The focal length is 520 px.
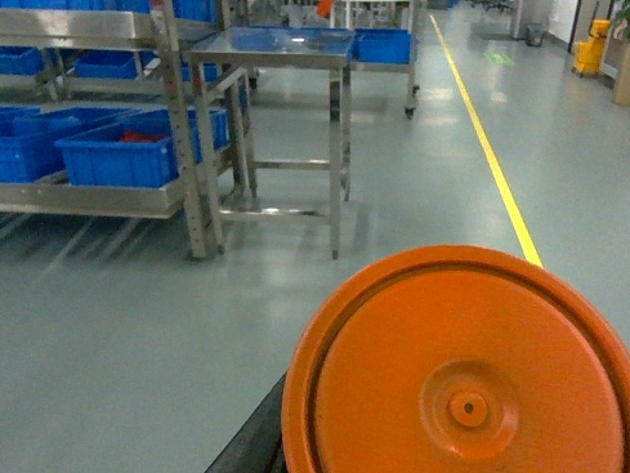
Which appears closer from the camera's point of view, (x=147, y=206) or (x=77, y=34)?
(x=77, y=34)

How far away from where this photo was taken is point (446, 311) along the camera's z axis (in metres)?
0.07

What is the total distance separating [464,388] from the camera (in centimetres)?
6.6

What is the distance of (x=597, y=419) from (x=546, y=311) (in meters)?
0.01

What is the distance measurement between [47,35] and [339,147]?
3.063 ft

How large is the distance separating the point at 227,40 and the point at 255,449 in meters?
2.07

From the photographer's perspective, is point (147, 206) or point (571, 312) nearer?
point (571, 312)

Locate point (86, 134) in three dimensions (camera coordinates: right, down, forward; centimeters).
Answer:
(-82.6, -36.9, 197.9)

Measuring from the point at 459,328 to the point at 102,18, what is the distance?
67.61 inches

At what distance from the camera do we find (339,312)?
0.227 feet

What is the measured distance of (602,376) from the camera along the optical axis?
0.207ft

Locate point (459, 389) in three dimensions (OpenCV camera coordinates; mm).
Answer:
(19, 20, 66)

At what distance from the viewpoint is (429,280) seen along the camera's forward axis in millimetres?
68

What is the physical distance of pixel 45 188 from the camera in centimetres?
185.2

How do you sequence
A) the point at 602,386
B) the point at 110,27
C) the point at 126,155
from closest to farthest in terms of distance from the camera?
the point at 602,386
the point at 110,27
the point at 126,155

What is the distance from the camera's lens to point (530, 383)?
65 mm

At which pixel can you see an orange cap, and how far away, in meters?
(467, 409), 0.065 meters

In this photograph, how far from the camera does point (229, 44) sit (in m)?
1.90
